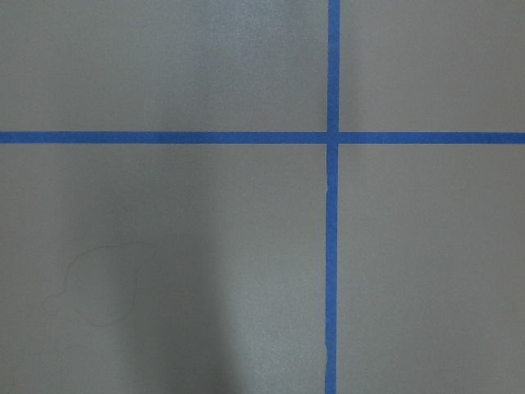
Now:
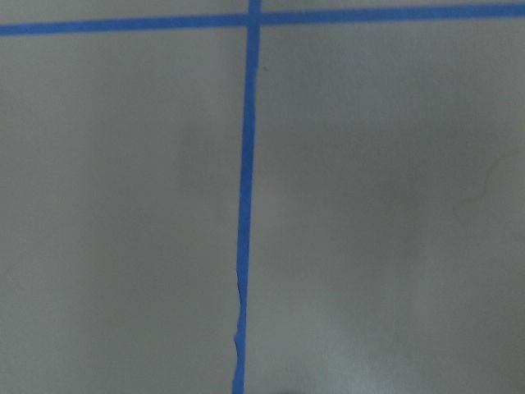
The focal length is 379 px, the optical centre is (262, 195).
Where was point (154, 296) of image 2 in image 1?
out of view
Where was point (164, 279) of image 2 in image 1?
out of view
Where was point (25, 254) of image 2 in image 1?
out of view
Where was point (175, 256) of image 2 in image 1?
out of view
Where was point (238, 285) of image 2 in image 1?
out of view
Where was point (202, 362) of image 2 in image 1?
out of view
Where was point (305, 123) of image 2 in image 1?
out of view
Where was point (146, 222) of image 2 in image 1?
out of view
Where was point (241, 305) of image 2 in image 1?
out of view
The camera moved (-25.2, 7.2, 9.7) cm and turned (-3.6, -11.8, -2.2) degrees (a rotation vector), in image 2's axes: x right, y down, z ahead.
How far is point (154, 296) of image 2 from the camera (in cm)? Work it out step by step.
In image 1: out of view, so can't triangulate
Depth by eye ≈ 31.5 cm
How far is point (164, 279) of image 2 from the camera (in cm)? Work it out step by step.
In image 1: out of view, so can't triangulate
Depth by eye ≈ 31.2 cm
